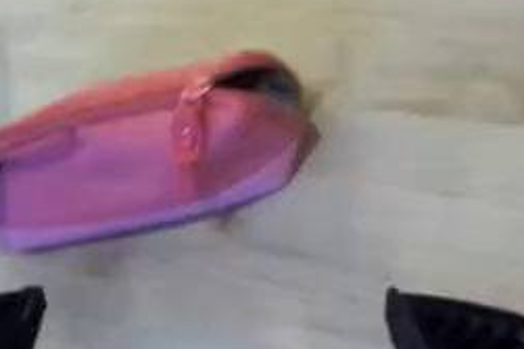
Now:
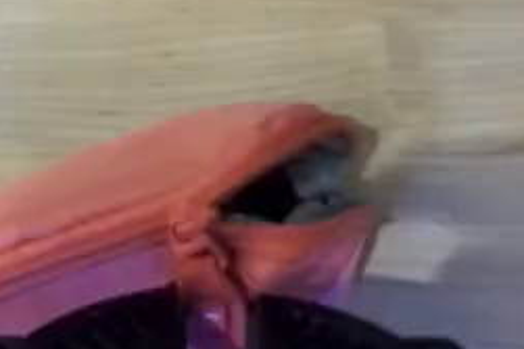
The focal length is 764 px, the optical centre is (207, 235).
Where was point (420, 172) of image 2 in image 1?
[339, 117]
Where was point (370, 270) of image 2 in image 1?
[304, 167]
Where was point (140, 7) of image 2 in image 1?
[207, 20]
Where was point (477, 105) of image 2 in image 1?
[375, 85]
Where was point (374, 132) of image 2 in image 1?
[318, 94]
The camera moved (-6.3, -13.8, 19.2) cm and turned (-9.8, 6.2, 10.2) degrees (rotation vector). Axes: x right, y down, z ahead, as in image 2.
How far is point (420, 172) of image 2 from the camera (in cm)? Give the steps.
Same point in image 1: (339, 117)
Lens distortion: small
Corrected for the turn = (339, 117) rotated by (9.8, -6.2, -10.2) degrees = (224, -34)
Disparity in y = -34 − 172 = -206 px
Pixels from centre = -34 − 235 = -269 px
Depth = (focal length × move down − pixels from centre × move ahead) ÷ disparity = (764 × (-13.8) − (-269) × 19.2) ÷ (-206) = (-10543.2 − (-5164.8)) ÷ (-206) = -5378.4 ÷ (-206) = 26.1 cm
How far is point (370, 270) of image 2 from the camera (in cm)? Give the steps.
Same point in image 1: (304, 167)
Lens distortion: small
Corrected for the turn = (304, 167) rotated by (9.8, -6.2, -10.2) degrees = (197, 24)
Disparity in y = 24 − 270 = -246 px
Pixels from centre = 24 − 235 = -211 px
Depth = (focal length × move down − pixels from centre × move ahead) ÷ disparity = (764 × (-13.8) − (-211) × 19.2) ÷ (-246) = (-10543.2 − (-4051.2)) ÷ (-246) = -6492 ÷ (-246) = 26.4 cm
